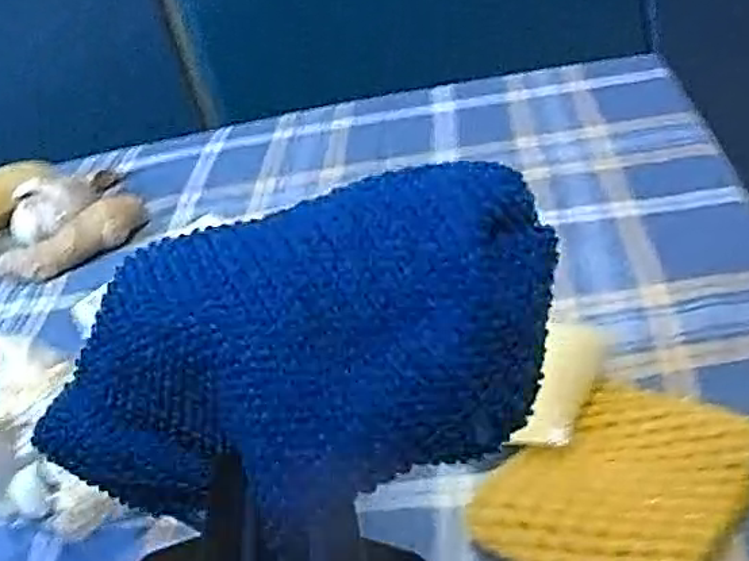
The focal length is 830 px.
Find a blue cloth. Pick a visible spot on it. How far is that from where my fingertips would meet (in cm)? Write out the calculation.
Where the fingertips would meet: at (286, 494), depth ≈ 12.9 cm
Blue cloth: at (349, 338), depth ≈ 11.1 cm
Ahead = object depth - fingertip depth = 11.1 - 12.9 = -1.8 cm
Right of the fingertips ≈ 0.8 cm
Down from the fingertips ≈ -2.7 cm
Distance = √(ahead² + right² + down²) = √((-1.8)² + 0.8² + (-2.7)²) = 3.3 cm
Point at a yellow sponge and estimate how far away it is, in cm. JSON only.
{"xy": [619, 515], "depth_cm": 22.1}
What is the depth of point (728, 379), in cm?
27.3
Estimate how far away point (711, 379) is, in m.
0.275
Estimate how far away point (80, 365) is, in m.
0.129
